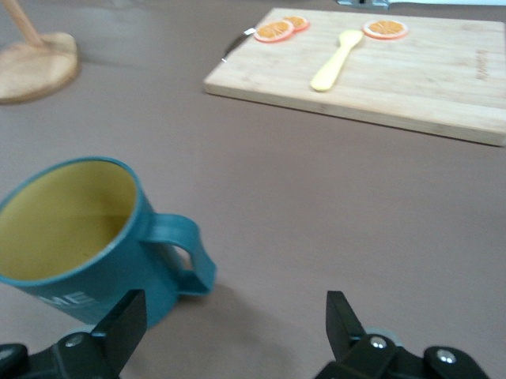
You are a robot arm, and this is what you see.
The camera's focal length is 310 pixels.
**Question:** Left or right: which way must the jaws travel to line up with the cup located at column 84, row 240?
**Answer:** left

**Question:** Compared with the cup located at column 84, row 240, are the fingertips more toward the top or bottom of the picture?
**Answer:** bottom

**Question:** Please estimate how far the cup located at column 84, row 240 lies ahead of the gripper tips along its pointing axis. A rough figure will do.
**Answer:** 6 cm

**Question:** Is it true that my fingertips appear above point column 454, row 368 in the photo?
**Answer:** yes

